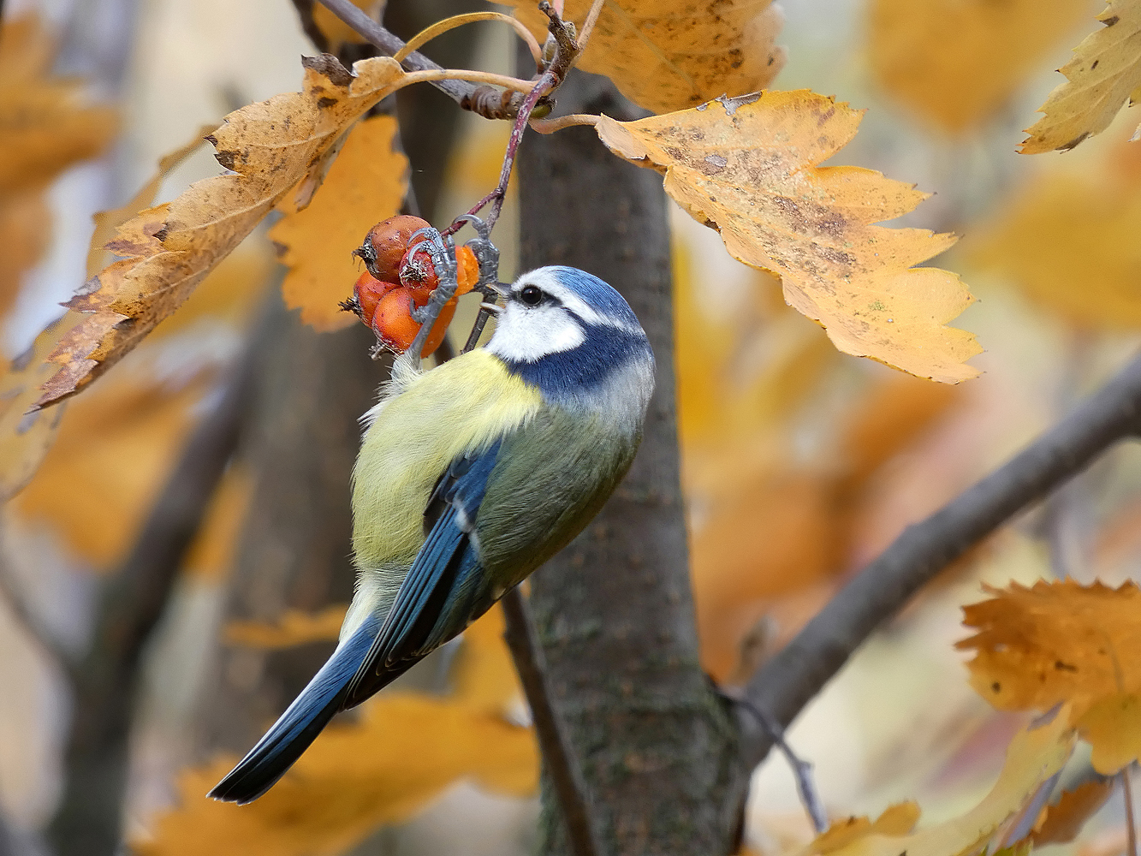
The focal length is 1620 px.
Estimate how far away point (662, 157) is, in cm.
23.2
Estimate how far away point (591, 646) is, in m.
0.342
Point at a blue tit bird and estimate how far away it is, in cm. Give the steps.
Pixel: (475, 486)
Edge pixels: (242, 801), (616, 294)
Size in pixels = √((616 − 242)² + (801 − 294)²) = 630 px
Physical size ≈ 12.5 cm
Distance = focal length × physical size / size in pixels = 1620 × 12.5 / 630 = 32.1 cm
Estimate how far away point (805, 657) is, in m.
0.350
